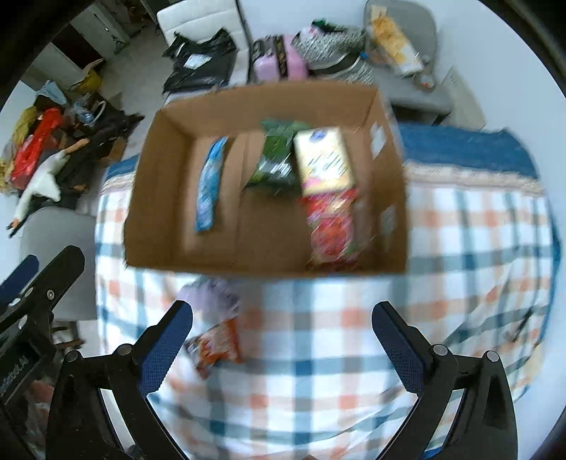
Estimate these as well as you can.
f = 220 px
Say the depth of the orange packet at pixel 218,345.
27.3 centimeters

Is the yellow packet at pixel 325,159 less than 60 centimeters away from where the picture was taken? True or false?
true

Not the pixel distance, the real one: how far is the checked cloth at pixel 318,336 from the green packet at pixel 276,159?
25.5 centimeters

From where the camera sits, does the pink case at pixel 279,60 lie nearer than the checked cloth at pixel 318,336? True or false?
false

